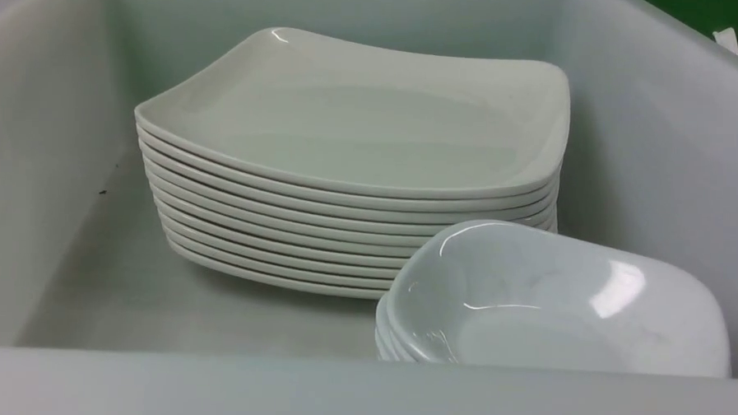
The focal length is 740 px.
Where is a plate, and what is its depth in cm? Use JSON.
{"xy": [324, 113], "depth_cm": 50.1}
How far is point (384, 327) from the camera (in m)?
0.297
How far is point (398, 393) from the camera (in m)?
0.150
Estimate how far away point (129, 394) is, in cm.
14.9
